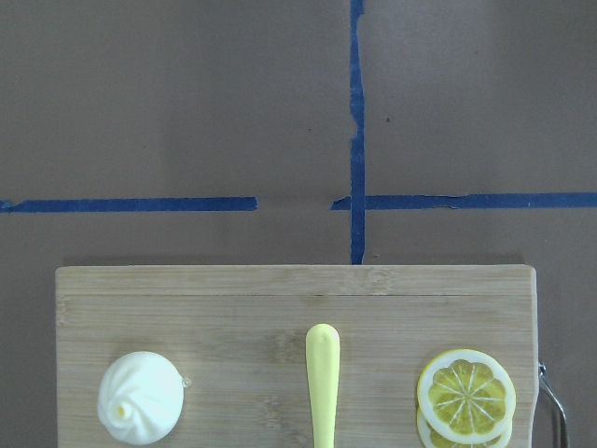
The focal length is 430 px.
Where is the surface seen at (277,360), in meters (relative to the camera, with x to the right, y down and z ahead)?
(-0.015, 0.094, 0.293)

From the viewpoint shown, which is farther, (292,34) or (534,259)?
(292,34)

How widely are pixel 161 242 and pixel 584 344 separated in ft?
0.988

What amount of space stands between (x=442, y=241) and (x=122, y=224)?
0.234 metres

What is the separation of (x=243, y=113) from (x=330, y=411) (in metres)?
0.214

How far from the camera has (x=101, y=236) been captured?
32.7 centimetres

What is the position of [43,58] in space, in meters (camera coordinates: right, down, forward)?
(-0.199, -0.127, 0.333)

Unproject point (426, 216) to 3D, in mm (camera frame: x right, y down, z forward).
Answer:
(88, -5, 297)

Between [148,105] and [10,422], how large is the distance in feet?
0.883

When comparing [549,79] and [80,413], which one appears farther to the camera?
[80,413]

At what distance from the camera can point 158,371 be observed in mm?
283

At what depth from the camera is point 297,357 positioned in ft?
0.956

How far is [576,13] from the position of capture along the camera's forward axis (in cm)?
28.5

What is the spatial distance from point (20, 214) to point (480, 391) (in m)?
0.356

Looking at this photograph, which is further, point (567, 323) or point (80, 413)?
point (80, 413)

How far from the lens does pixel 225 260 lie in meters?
0.315

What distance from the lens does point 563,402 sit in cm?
28.6

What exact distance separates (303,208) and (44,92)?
0.221 metres

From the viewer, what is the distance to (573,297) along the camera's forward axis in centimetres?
28.6

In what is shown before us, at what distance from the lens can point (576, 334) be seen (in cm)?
28.5

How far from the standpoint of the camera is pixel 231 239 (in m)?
0.315
